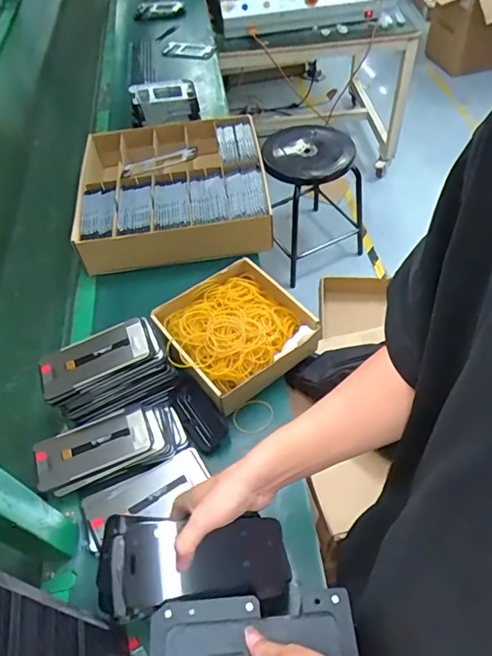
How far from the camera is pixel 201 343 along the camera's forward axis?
708 millimetres

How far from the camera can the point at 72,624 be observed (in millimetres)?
392

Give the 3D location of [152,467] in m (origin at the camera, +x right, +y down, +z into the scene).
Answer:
(-0.127, 0.190, 0.651)

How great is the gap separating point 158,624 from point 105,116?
123.3 centimetres

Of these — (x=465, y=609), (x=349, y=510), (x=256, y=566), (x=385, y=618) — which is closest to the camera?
(x=465, y=609)

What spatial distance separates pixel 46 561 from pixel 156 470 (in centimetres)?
17.0

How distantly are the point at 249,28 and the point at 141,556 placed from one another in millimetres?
1884

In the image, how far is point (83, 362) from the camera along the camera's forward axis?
0.669m

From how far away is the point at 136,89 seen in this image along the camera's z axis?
122.5cm

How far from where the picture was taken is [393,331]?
467 millimetres

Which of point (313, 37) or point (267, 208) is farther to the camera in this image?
point (313, 37)

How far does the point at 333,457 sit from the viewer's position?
48.1 centimetres

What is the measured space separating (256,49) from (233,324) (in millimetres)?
1570

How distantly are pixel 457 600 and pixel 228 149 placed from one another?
0.894 metres

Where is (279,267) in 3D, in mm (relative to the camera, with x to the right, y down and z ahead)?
(130, -232, 1847)

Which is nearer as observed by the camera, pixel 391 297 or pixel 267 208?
pixel 391 297

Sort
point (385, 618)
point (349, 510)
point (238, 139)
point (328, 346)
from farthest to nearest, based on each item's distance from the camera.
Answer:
point (238, 139), point (328, 346), point (349, 510), point (385, 618)

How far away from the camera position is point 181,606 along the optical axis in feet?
1.519

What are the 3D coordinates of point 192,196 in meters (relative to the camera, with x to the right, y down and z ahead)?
(-0.102, -0.250, 0.907)

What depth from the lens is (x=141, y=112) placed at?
118.8cm

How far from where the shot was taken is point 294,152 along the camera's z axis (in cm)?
170.3

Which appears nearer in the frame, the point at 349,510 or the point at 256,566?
the point at 256,566

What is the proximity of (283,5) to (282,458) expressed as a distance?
6.198 ft
